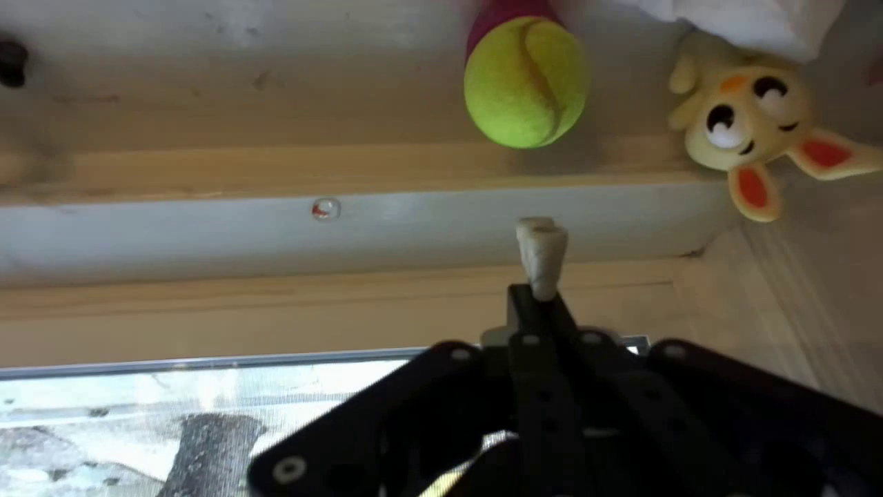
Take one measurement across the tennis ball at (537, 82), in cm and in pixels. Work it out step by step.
True size ≈ 6.0 cm
Edge pixels: (464, 82), (586, 82)
Apparent size = 586 - 464 = 122 px
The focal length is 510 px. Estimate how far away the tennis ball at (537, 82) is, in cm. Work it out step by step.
Distance = focal length * true size / apparent size = 510 * 6.0 / 122 = 25.1 cm
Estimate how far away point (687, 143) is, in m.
0.293
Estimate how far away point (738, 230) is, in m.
0.350
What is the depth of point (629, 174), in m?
0.311
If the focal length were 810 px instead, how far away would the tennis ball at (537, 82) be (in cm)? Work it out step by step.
Distance = focal length * true size / apparent size = 810 * 6.0 / 122 = 39.8 cm
